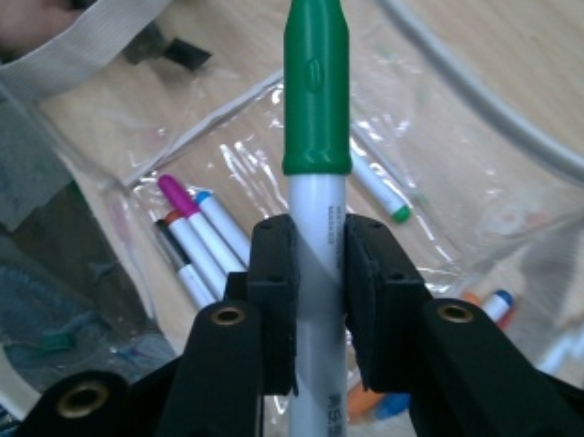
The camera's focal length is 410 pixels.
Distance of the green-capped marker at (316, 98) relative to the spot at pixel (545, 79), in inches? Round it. Somewhere around 14 in.
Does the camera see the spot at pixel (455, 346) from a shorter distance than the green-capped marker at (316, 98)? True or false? true
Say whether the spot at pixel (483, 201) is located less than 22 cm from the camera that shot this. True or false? false
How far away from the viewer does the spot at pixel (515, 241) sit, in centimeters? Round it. 33 cm, roughly.
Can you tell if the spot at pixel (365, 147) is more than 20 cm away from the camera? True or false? true
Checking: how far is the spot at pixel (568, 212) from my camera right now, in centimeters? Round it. The depth is 33 cm.
